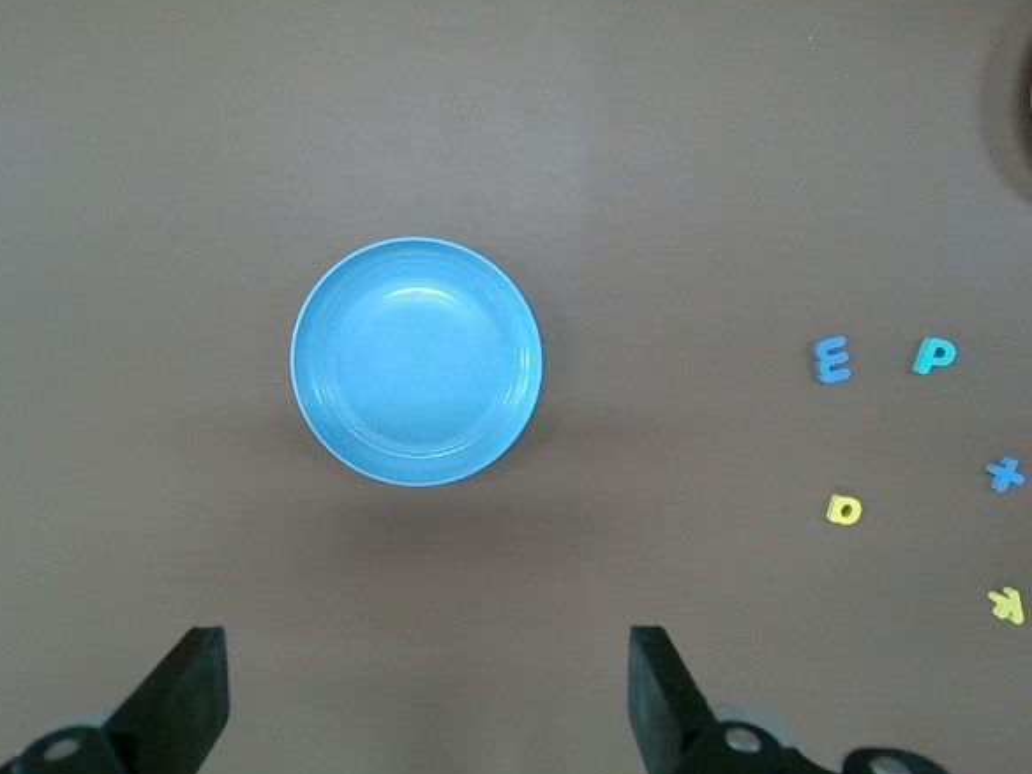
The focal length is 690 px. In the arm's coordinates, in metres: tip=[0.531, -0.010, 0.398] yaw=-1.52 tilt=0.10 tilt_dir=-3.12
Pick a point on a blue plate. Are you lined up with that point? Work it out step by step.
Blue plate: at (415, 344)
Spot straight below the gripper: (461, 366)
Gap right in the image ≈ -0.037 m
Gap up in the image ≈ 0.018 m
Image right, in the arm's axes = (cos(yaw), sin(yaw)) = (cos(-1.52), sin(-1.52)) = (0.051, -0.999)
Image up, in the arm's axes = (-sin(yaw), cos(yaw)) = (0.999, 0.051)
Move = gap right × image right + gap up × image up = -0.037 × (0.051, -0.999) + 0.018 × (0.999, 0.051) = (0.016, 0.038) m
Goal = tip + move = (0.531, -0.010) + (0.016, 0.038) = (0.547, 0.028) m
Length of the move = √(0.016² + 0.038²) = 0.041 m
Lined up (within 0.02 m)? 0.041 ≥ 0.02, so no
